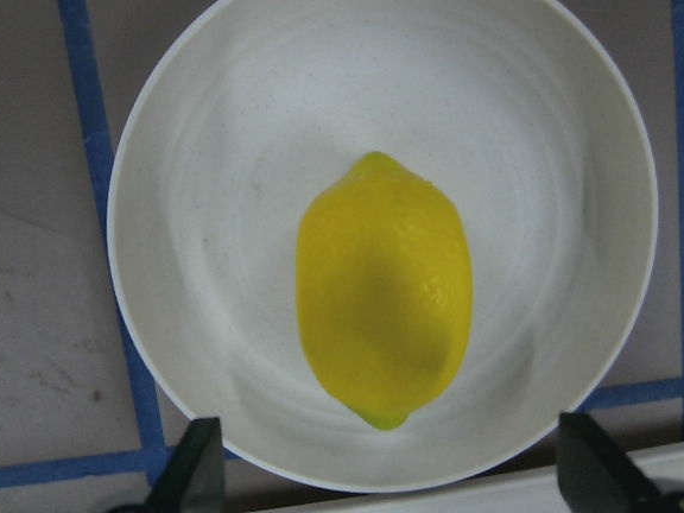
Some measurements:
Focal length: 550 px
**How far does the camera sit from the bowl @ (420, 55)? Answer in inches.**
8.1 inches

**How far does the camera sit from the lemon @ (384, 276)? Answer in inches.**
6.4 inches

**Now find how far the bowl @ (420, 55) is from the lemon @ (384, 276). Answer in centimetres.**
9.1 centimetres

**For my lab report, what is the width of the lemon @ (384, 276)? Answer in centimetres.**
5.7 centimetres

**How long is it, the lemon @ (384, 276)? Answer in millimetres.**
100 millimetres

